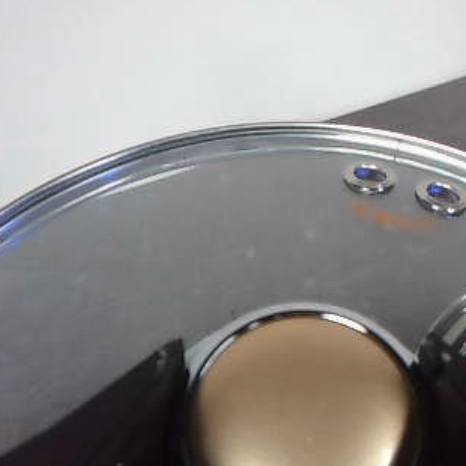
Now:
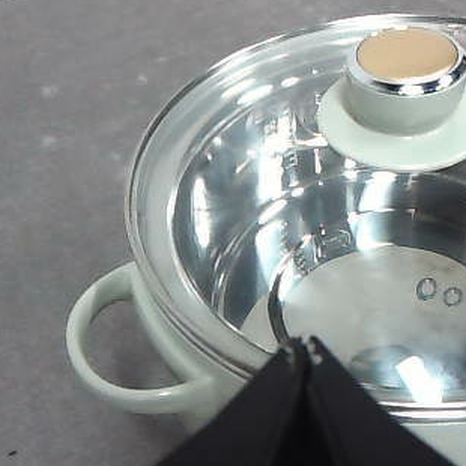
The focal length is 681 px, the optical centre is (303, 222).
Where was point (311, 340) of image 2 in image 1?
on the gripper
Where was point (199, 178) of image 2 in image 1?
out of view
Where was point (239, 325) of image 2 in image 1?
out of view
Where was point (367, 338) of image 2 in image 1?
out of view
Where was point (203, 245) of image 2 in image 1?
out of view
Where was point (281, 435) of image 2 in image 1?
on the gripper
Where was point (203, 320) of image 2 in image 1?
out of view
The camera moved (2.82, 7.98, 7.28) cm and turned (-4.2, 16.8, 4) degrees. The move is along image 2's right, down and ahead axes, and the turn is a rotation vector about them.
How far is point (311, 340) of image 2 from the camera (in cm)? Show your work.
Same point in image 1: it moves with the camera, so can't triangulate
Depth ~ 14.1 cm
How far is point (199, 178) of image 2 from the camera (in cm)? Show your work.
Same point in image 1: out of view, so can't triangulate
Depth ~ 33.7 cm
